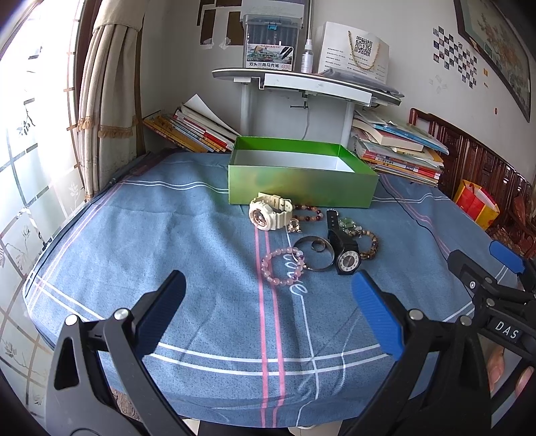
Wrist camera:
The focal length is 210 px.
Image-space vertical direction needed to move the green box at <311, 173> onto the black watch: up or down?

Down

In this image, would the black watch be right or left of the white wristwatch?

Right

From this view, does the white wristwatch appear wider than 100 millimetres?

No

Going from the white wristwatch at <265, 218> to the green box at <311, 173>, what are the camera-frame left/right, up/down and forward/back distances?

Right by 76 millimetres, up by 73 millimetres, forward by 34 millimetres

